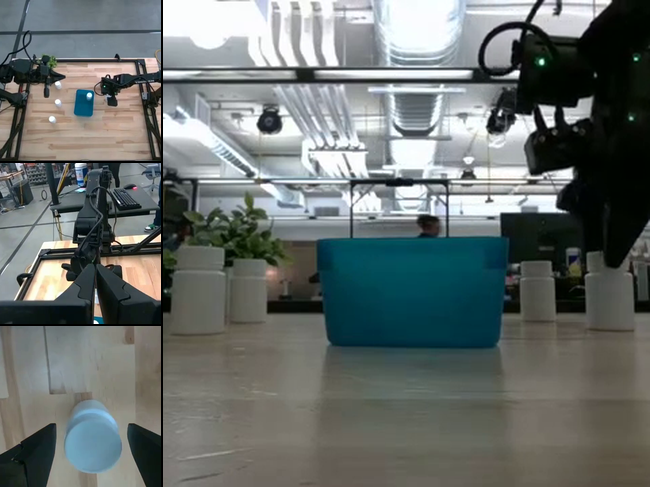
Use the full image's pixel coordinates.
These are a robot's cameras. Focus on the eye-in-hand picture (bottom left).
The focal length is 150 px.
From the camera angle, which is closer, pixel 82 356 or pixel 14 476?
pixel 14 476

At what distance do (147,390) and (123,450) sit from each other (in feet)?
0.22

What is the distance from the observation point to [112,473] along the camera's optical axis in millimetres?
174

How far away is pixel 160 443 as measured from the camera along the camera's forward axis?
0.08 m

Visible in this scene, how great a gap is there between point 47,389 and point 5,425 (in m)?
0.06

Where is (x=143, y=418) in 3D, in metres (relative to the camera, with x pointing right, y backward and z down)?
(0.066, -0.162, 0.012)

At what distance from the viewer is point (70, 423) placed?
0.350 ft

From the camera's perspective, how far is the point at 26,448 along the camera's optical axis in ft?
0.23

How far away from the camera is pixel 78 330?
0.15 meters

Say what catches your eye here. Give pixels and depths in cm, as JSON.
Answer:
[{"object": "small white cylindrical pill bottle", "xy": [92, 436], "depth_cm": 9.2}]

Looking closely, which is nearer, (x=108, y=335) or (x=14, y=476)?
(x=14, y=476)

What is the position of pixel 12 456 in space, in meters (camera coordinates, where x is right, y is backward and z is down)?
(-0.028, -0.063, 0.020)

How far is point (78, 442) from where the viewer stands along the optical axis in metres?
0.09

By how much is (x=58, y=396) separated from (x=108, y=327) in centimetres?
8.3

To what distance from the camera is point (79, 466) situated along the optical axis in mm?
95

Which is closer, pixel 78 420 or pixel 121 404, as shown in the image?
pixel 78 420

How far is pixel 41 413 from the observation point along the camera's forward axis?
165 millimetres

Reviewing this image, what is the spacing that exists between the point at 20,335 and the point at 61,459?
13.6 cm
